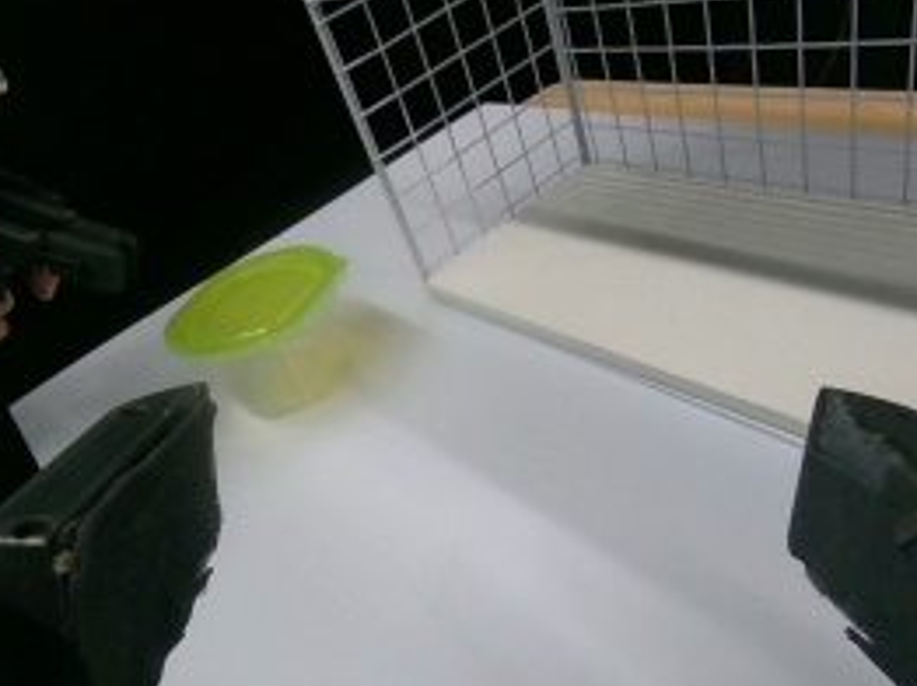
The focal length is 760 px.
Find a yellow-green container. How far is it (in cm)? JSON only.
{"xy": [253, 327], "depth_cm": 41.5}
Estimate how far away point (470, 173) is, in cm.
61.7
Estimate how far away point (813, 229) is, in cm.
38.3
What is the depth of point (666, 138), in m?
0.530
